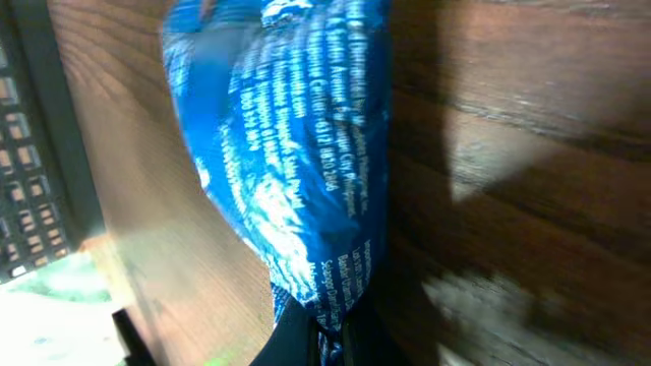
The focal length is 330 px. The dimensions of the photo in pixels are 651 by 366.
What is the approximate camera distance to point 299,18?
0.217 feet

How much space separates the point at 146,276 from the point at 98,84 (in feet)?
0.603

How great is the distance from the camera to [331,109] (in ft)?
0.201

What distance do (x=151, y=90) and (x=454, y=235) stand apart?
17.6cm

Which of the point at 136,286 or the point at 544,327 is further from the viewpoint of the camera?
the point at 136,286

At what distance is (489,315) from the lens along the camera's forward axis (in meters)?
0.070

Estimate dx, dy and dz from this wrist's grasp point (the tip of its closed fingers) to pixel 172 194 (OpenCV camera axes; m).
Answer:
(-0.092, -0.027, 0.106)

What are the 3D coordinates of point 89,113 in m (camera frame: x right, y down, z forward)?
(-0.227, -0.067, 0.318)

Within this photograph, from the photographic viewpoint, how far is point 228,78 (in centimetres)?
7.0

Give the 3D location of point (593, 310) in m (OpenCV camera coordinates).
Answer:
(0.046, 0.022, 0.056)

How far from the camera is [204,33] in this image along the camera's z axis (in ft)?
0.266

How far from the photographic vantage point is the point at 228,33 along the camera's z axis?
78mm

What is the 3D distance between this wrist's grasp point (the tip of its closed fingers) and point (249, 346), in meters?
0.106

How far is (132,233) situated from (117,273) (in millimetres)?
221

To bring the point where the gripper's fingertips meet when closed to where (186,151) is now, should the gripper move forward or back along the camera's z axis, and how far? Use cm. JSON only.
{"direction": "forward", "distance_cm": 7.2}

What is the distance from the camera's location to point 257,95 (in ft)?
0.211

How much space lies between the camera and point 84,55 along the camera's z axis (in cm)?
26.8

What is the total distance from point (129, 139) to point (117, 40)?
70 mm

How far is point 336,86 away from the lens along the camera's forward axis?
6.1cm

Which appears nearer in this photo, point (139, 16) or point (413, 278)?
point (413, 278)

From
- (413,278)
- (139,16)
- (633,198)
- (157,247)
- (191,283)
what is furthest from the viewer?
(157,247)

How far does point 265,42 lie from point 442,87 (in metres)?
0.036

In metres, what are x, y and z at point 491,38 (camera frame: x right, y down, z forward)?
(0.029, -0.024, 0.056)

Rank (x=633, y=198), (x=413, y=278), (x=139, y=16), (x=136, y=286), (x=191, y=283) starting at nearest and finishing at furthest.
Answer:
(x=633, y=198)
(x=413, y=278)
(x=139, y=16)
(x=191, y=283)
(x=136, y=286)

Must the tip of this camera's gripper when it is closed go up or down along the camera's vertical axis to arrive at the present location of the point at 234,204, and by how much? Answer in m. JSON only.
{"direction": "up", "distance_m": 0.030}

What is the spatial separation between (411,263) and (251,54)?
0.061 meters

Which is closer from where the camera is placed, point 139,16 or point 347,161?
point 347,161
